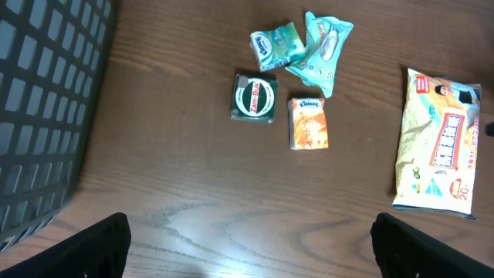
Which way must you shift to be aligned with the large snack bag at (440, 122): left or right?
Right
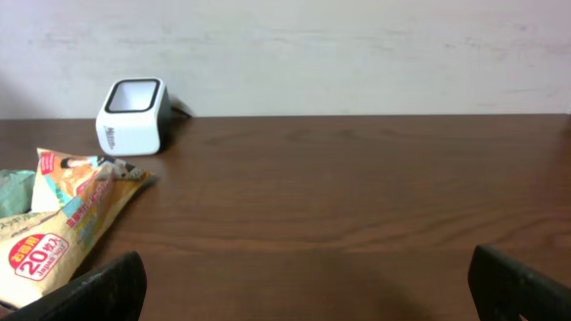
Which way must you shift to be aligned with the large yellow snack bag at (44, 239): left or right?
Left
